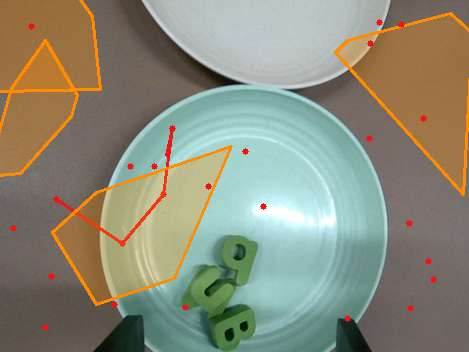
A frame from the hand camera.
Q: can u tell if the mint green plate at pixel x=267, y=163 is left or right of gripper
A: right
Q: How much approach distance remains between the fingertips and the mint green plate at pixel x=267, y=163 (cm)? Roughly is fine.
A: 9
